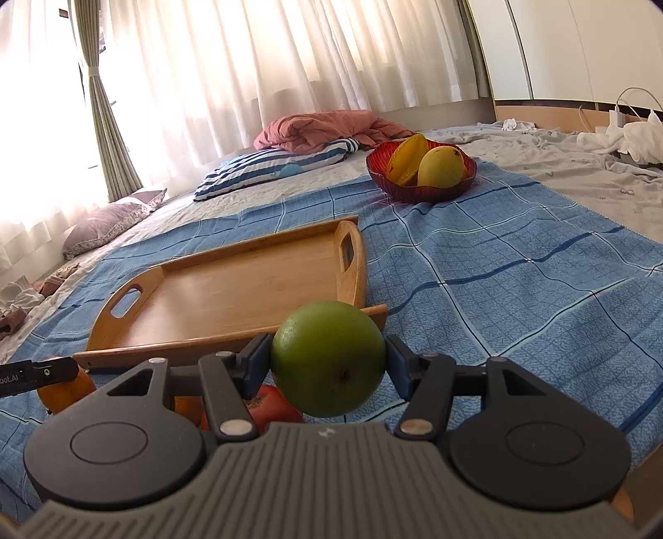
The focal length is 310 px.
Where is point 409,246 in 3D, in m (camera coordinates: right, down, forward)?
(0.100, -0.022, 0.369)

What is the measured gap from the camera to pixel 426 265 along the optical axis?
300 millimetres

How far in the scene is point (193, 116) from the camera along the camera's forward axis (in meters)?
1.529

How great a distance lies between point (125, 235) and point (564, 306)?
1.386m

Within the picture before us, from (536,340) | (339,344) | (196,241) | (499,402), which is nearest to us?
(499,402)

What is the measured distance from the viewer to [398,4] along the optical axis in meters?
1.276

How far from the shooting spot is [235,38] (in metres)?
1.331

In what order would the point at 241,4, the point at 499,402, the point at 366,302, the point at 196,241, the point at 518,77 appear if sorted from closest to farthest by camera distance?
1. the point at 499,402
2. the point at 366,302
3. the point at 196,241
4. the point at 518,77
5. the point at 241,4

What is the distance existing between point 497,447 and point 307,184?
93.6cm

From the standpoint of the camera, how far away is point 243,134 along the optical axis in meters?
1.597

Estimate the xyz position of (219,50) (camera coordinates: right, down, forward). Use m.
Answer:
(-0.604, -1.197, 1.359)

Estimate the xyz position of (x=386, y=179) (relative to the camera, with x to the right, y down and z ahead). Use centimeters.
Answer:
(10.3, -14.8, 52.1)

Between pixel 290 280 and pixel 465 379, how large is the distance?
0.965ft

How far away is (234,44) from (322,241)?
5.187 ft

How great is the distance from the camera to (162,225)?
1018 mm

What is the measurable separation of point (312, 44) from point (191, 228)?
4.477 feet

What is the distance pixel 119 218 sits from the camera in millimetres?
1270

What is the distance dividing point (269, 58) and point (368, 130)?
2.323ft

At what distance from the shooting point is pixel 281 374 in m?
0.112

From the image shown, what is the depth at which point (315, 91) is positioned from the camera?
1.551 metres

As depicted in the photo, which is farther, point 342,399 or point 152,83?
point 152,83

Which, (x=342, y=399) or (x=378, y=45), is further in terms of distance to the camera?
(x=378, y=45)

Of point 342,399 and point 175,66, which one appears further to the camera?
point 175,66
